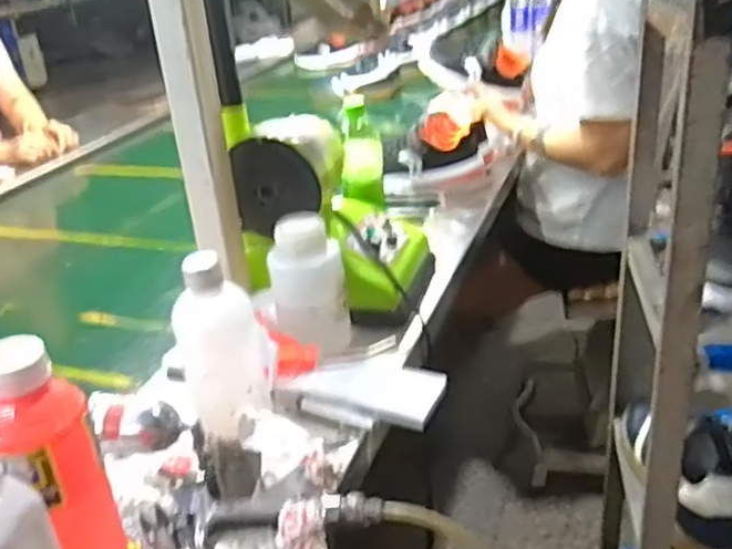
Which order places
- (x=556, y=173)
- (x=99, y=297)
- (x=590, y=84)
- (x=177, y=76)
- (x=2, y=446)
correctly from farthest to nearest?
(x=99, y=297)
(x=556, y=173)
(x=590, y=84)
(x=177, y=76)
(x=2, y=446)

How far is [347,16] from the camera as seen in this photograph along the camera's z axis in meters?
0.734

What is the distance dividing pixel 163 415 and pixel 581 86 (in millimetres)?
903

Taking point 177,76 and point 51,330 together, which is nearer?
point 177,76

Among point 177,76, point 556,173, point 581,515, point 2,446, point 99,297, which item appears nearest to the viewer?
point 2,446

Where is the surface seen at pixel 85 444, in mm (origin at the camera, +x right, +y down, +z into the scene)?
(-192, 116, 487)

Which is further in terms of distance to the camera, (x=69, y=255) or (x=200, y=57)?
(x=69, y=255)

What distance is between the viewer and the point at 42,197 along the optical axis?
1.732 metres

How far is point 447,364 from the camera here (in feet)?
5.832

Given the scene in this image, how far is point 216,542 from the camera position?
577 millimetres

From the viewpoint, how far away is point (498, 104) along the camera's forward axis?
1.344 metres

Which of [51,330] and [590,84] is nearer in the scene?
[590,84]

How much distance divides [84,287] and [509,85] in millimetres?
1094

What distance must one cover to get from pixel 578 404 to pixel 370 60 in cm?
113.9

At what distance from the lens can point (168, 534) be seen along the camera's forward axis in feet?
1.953

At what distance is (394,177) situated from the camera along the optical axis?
1.269 meters

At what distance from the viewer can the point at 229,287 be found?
2.187 ft

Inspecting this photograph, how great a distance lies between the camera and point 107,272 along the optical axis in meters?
1.744

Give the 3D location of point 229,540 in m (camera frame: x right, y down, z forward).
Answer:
(-0.111, 0.216, 0.582)

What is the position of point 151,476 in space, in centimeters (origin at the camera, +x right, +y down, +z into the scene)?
(-20.1, 18.9, 66.7)

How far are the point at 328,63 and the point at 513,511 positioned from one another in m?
1.737

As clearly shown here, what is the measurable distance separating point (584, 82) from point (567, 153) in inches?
5.12

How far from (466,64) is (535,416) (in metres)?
0.989
